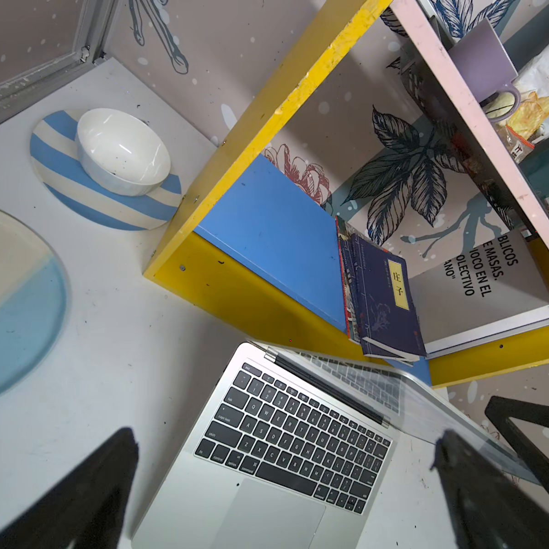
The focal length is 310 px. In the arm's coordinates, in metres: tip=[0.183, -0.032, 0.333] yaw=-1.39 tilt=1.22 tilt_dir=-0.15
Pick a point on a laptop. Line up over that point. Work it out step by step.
Laptop: at (275, 477)
Going straight down, the gripper lands at: (63, 488)
Gap right in the image ≈ 0.197 m
Gap up in the image ≈ 0.013 m
Image right, in the arm's axes = (cos(yaw), sin(yaw)) = (cos(-1.39), sin(-1.39)) = (0.180, -0.984)
Image up, in the arm's axes = (-sin(yaw), cos(yaw)) = (0.984, 0.180)
Move = gap right × image right + gap up × image up = 0.197 × (0.180, -0.984) + 0.013 × (0.984, 0.180) = (0.048, -0.192) m
Goal = tip + move = (0.183, -0.032) + (0.048, -0.192) = (0.231, -0.224) m
Distance to move = √(0.048² + (-0.192)²) = 0.198 m
Already lined up (within 0.02 m)? 0.198 ≥ 0.02, so no
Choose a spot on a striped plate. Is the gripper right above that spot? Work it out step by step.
Striped plate: at (114, 210)
Going straight down, the gripper lands at: (63, 488)
Gap right in the image ≈ -0.053 m, ignoring height (the point only appears right of the landing spot because of the viewpoint)
Gap up in the image ≈ 0.309 m
Image right, in the arm's axes = (cos(yaw), sin(yaw)) = (cos(-1.39), sin(-1.39)) = (0.180, -0.984)
Image up, in the arm's axes = (-sin(yaw), cos(yaw)) = (0.984, 0.180)
Move = gap right × image right + gap up × image up = -0.053 × (0.180, -0.984) + 0.309 × (0.984, 0.180) = (0.295, 0.108) m
Goal = tip + move = (0.183, -0.032) + (0.295, 0.108) = (0.478, 0.076) m
Distance to move = √(0.295² + 0.108²) = 0.314 m
Lined up (within 0.02 m)? 0.314 ≥ 0.02, so no
